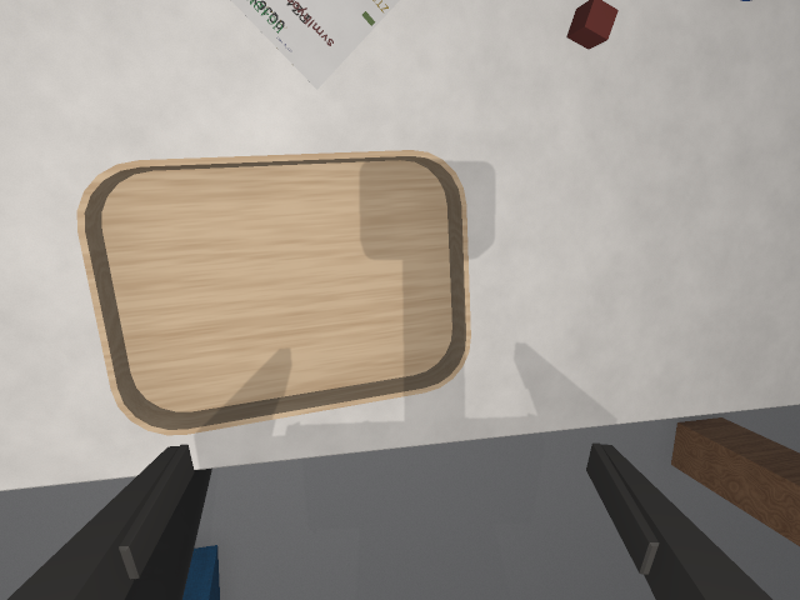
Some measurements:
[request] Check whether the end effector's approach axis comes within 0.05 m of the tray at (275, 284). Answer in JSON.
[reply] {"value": false}
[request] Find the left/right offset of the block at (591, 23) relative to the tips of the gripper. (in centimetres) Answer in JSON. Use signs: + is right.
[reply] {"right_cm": 17.5}
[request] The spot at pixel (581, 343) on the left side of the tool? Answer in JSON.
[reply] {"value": false}
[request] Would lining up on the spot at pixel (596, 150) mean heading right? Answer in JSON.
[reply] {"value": true}
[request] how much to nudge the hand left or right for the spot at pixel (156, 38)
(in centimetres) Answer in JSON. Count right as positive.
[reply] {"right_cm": -17.3}
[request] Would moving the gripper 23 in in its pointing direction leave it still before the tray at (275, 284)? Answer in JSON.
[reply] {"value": false}
